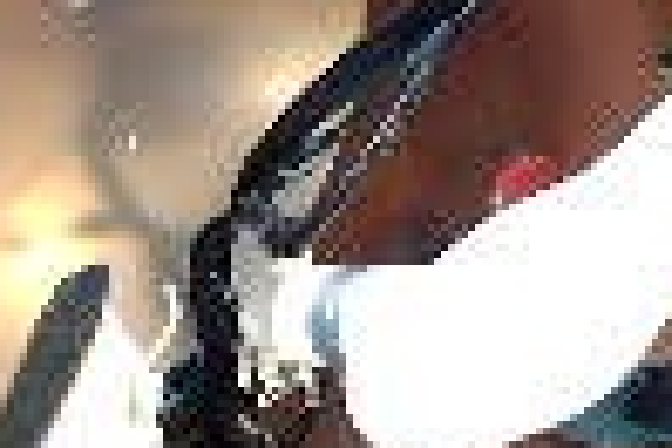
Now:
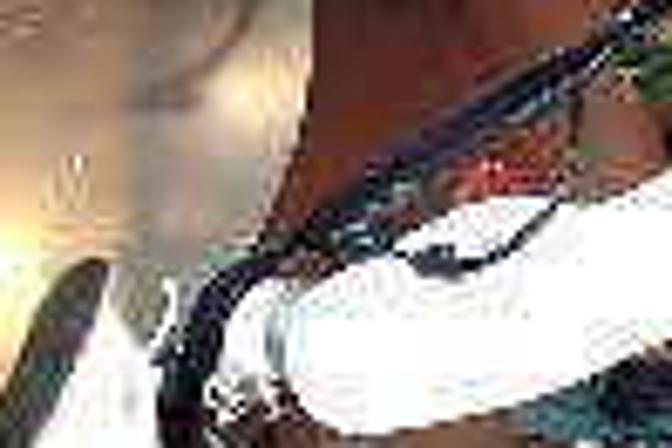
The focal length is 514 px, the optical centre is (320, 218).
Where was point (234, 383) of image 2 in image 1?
[272, 367]
